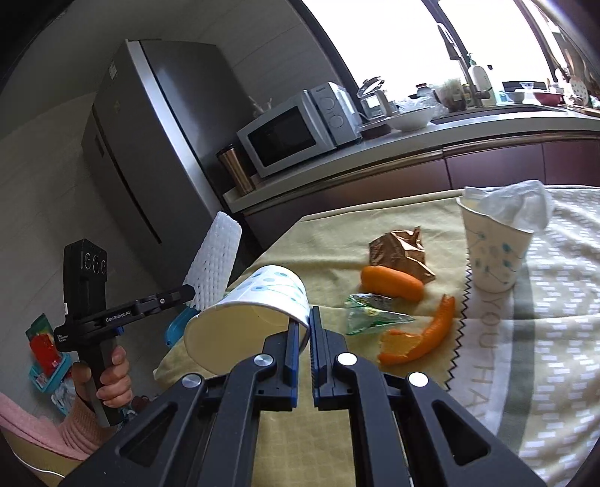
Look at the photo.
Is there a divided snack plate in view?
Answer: Nope
Compute the norm of the vector from the spot at pixel <314, 425> to the green wrapper near <371, 312>. Report lengths in millimetres. Roughly is fine. Just the number.
Answer: 106
depth from camera for the spot at pixel <174, 178>
Report lengths in millimetres. Roughly is fine. Just the number.
Answer: 749
